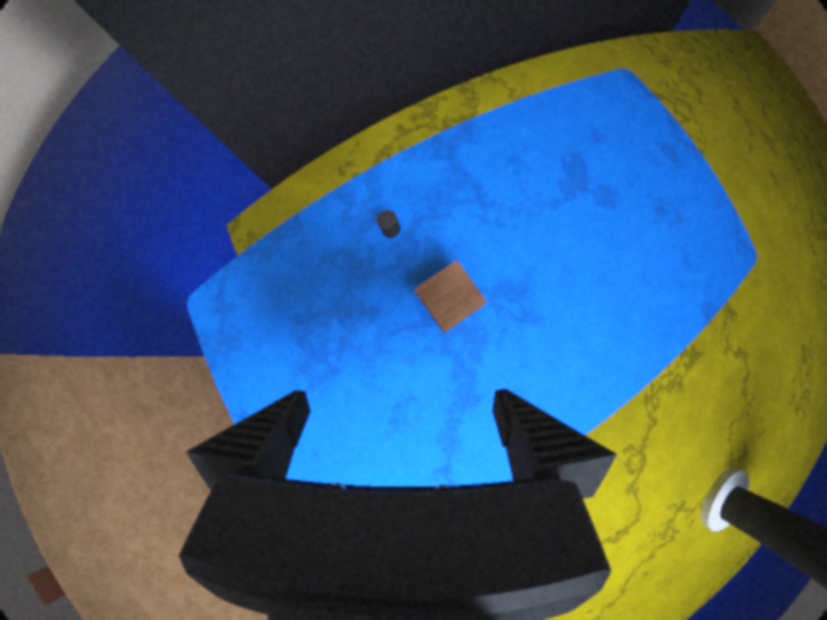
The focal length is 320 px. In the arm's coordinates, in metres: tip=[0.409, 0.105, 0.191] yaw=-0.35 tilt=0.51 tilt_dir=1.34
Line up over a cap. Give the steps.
Cap: at (388, 223)
Where the gripper would land: (417, 377)
Error right in the image ~ -0.022 m
Error up in the image ~ 0.135 m
Image right, in the arm's axes = (cos(yaw), sin(yaw)) = (cos(-0.35), sin(-0.35)) = (0.939, -0.343)
Image up, in the arm's axes = (-sin(yaw), cos(yaw)) = (0.343, 0.939)
Move = error right * image right + error up * image up = -0.022 * (0.939, -0.343) + 0.135 * (0.343, 0.939) = (0.026, 0.134) m
Goal = tip + move = (0.409, 0.105) + (0.026, 0.134) = (0.435, 0.239) m
Length of the move = sqrt(0.026**2 + 0.134**2) = 0.136 m
Already lined up (within 0.02 m)? 0.136 >= 0.02, so no
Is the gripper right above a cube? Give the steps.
Cube: at (449, 296)
Where the gripper would land: (417, 377)
Error right in the image ~ 0.029 m
Error up in the image ~ 0.066 m
Image right, in the arm's axes = (cos(yaw), sin(yaw)) = (cos(-0.35), sin(-0.35)) = (0.939, -0.343)
Image up, in the arm's axes = (-sin(yaw), cos(yaw)) = (0.343, 0.939)
Move = error right * image right + error up * image up = 0.029 * (0.939, -0.343) + 0.066 * (0.343, 0.939) = (0.050, 0.052) m
Goal = tip + move = (0.409, 0.105) + (0.050, 0.052) = (0.459, 0.157) m
Length of the move = sqrt(0.050**2 + 0.052**2) = 0.072 m
Lined up (within 0.02 m)? 0.072 >= 0.02, so no
